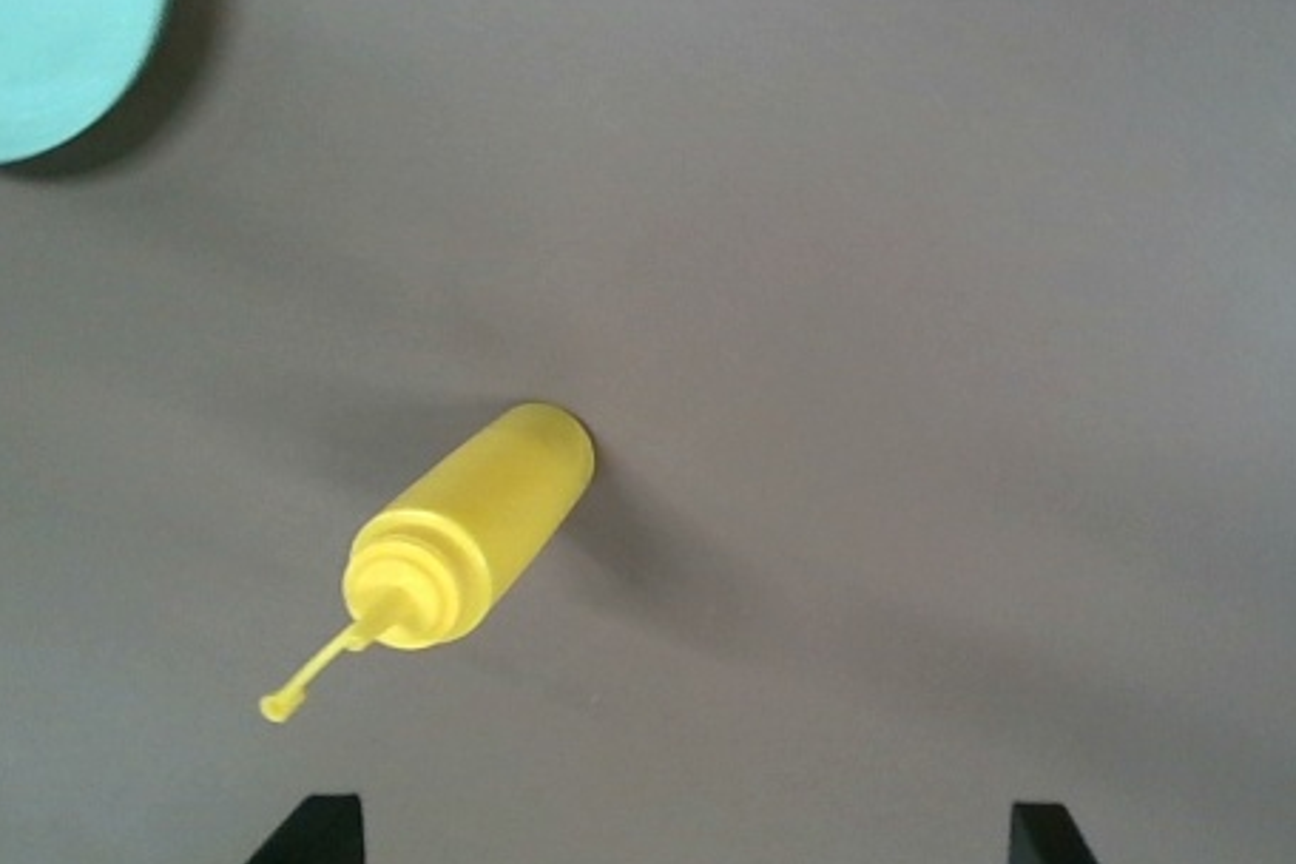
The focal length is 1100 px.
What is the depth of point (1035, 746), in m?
0.491
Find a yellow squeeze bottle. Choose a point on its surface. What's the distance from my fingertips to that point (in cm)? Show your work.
Where the fingertips would meet: at (696, 825), depth ≈ 16.4 cm
Yellow squeeze bottle: at (450, 547), depth ≈ 34.1 cm
Ahead = object depth - fingertip depth = 34.1 - 16.4 = 17.7 cm
Right of the fingertips ≈ -8.8 cm
Down from the fingertips ≈ -2.2 cm
Straight-line distance = sqrt(ahead^2 + right^2 + down^2) = sqrt(17.7^2 + (-8.8)^2 + (-2.2)^2) = 19.9 cm
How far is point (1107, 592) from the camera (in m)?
0.466
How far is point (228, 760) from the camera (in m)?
0.554
